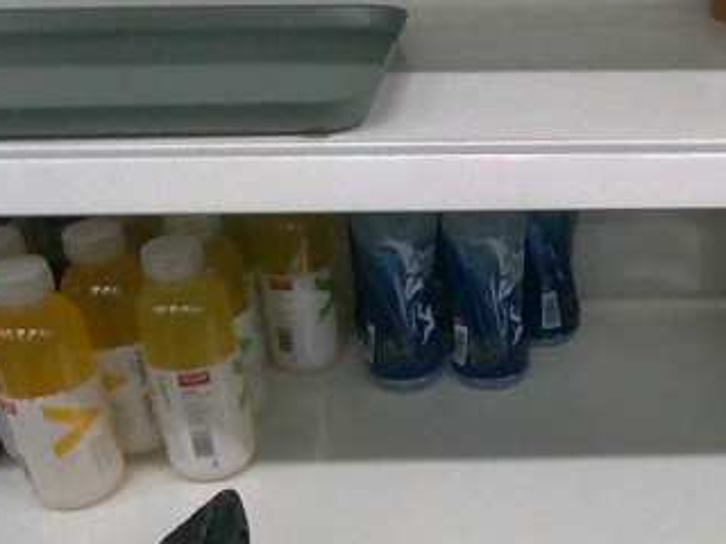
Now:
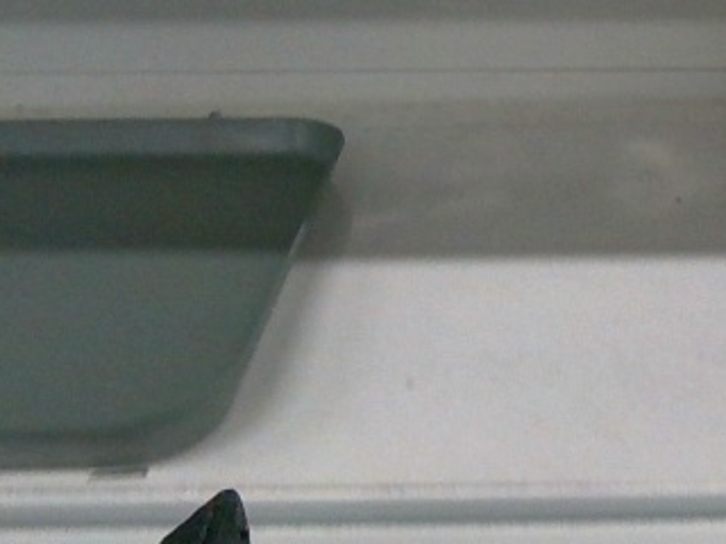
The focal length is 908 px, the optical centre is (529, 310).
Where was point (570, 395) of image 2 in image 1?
[551, 115]
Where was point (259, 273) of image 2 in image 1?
[366, 71]
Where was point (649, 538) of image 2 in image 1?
[589, 159]
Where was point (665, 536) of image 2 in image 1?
[597, 158]
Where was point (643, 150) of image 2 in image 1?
[605, 29]
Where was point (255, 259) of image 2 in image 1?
[363, 68]
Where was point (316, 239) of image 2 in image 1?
[396, 65]
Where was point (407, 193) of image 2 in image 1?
[450, 48]
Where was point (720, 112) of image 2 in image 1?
[662, 12]
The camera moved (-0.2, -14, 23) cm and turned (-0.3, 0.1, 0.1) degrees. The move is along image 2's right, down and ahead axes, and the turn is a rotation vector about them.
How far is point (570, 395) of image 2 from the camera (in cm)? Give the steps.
Same point in image 1: (551, 115)
Lens distortion: small
Corrected for the turn = (551, 115) rotated by (0.3, -0.1, -0.1) degrees = (549, 110)
Disparity in y = 110 - 395 = -285 px
Pixels from centre = 110 - 310 = -200 px
Depth = (focal length * move down - pixels from centre * move ahead) / disparity = (908 * (-14) - (-200) * 23) / (-285) = (-12712 - (-4600)) / (-285) = -8112 / (-285) = 28.5 cm
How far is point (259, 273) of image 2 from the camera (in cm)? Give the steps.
Same point in image 1: (366, 71)
Lens distortion: small
Corrected for the turn = (366, 71) rotated by (0.3, -0.1, -0.1) degrees = (364, 66)
Disparity in y = 66 - 273 = -207 px
Pixels from centre = 66 - 310 = -244 px
Depth = (focal length * move down - pixels from centre * move ahead) / disparity = (908 * (-14) - (-244) * 23) / (-207) = (-12712 - (-5612)) / (-207) = -7100 / (-207) = 34.3 cm
